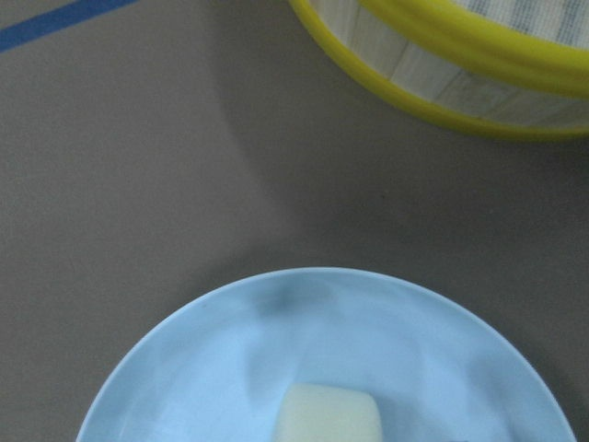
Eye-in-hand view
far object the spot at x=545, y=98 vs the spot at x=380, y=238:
The spot at x=380, y=238
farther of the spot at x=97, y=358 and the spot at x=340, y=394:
The spot at x=97, y=358
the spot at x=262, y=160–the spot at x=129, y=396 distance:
10.5 centimeters
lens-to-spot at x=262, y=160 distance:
17.6 centimeters
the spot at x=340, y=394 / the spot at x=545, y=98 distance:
11.6 centimeters
